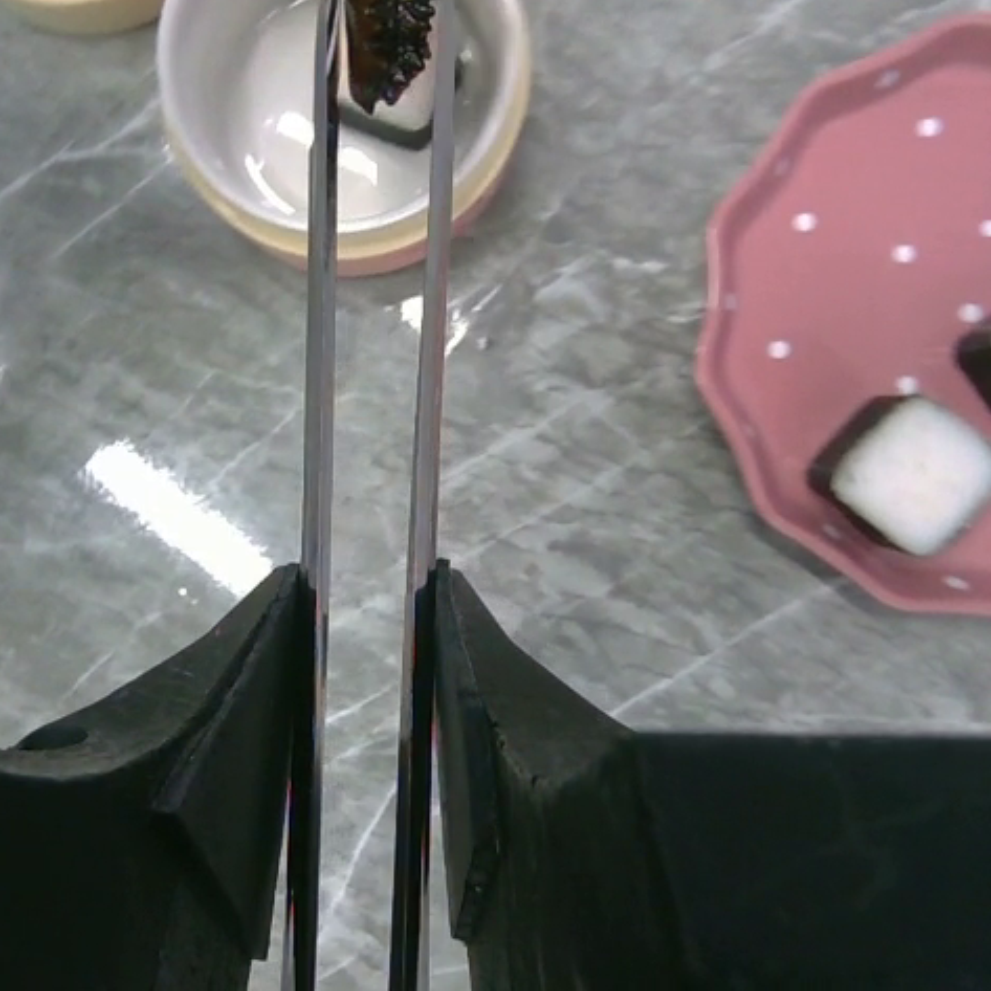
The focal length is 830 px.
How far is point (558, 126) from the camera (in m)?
0.29
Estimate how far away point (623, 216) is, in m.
0.29
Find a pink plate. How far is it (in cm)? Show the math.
Pixel: (889, 221)
Edge pixels: (873, 55), (873, 593)
Size in the image = 593 - 55 = 538 px
Physical size ~ 17.5 cm
Distance from the camera = focal length * physical size / size in the image = 830 * 17.5 / 538 = 27.0 cm
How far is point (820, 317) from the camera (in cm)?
28.1
